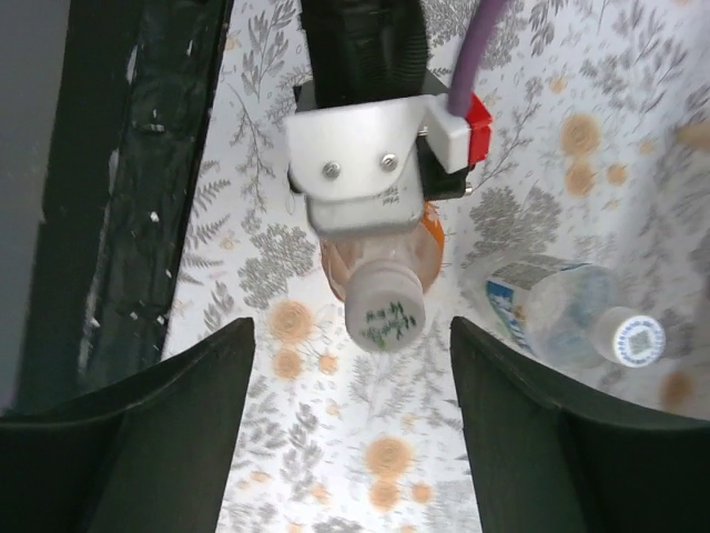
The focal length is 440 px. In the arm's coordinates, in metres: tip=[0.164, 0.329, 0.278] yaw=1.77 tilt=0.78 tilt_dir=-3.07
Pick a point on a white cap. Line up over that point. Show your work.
White cap: at (385, 315)
Where the gripper would land: (348, 321)
Offset right in the image ≈ 0.013 m
Offset up in the image ≈ 0.003 m
Image right, in the arm's axes = (cos(yaw), sin(yaw)) = (cos(1.77), sin(1.77)) = (-0.198, 0.980)
Image up, in the arm's axes = (-sin(yaw), cos(yaw)) = (-0.980, -0.198)
Move = offset right × image right + offset up × image up = 0.013 × (-0.198, 0.980) + 0.003 × (-0.980, -0.198) = (-0.006, 0.012) m
Target = tip + move = (0.164, 0.329) + (-0.006, 0.012) = (0.158, 0.341) m
Distance to move = √((-0.006)² + 0.012²) = 0.013 m
Lined up before moving (within 0.02 m)? 0.013 < 0.02, so yes
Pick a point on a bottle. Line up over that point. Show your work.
Bottle: at (381, 274)
Where the gripper would land: (348, 321)
Offset right in the image ≈ 0.013 m
Offset up in the image ≈ 0.017 m
Image right, in the arm's axes = (cos(yaw), sin(yaw)) = (cos(1.77), sin(1.77)) = (-0.198, 0.980)
Image up, in the arm's axes = (-sin(yaw), cos(yaw)) = (-0.980, -0.198)
Move = offset right × image right + offset up × image up = 0.013 × (-0.198, 0.980) + 0.017 × (-0.980, -0.198) = (-0.019, 0.009) m
Target = tip + move = (0.164, 0.329) + (-0.019, 0.009) = (0.145, 0.338) m
Distance to move = √((-0.019)² + 0.009²) = 0.021 m
Lined up before moving (within 0.02 m)? 0.021 ≥ 0.02, so no
